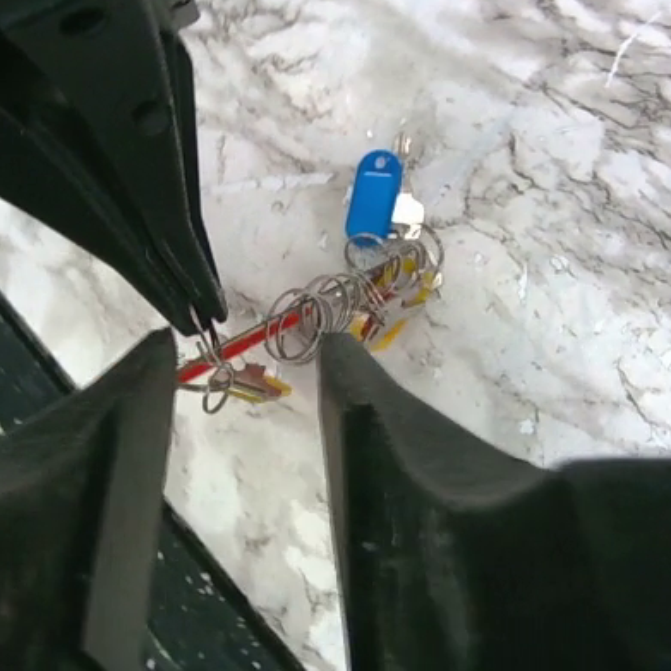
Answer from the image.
> I'd like the real length of the blue key near (x=380, y=172), please. Answer in cm. No need to be exact. Answer in a sentence.
The actual length of the blue key near (x=380, y=172) is close to 4 cm.
